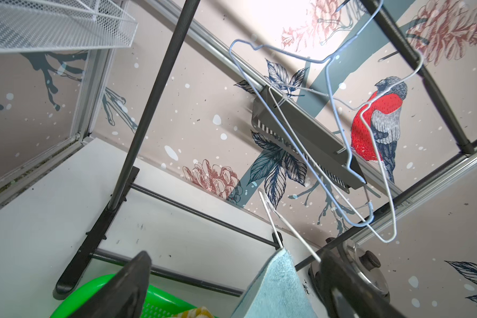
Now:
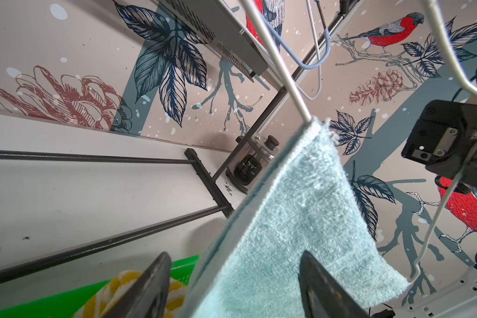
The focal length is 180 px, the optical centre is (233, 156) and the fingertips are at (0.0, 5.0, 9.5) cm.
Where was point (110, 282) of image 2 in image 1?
[196, 309]
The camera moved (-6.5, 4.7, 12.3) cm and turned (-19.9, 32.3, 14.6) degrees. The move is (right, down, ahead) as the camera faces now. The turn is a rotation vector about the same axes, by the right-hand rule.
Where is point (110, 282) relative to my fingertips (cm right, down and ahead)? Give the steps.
In image 1: (196, 309)
Lens distortion: small, but non-square pixels can throw off triangulation
Depth by eye ≈ 15.3 cm
Right of the camera ≈ -10.4 cm
Down from the camera ≈ 10.0 cm
Offset = (right, down, depth) - fingertips = (-10.4, 10.0, 15.3) - (0.0, 5.0, 9.5) = (-10.4, 5.0, 5.8) cm
Is that point where the fingertips would close? no
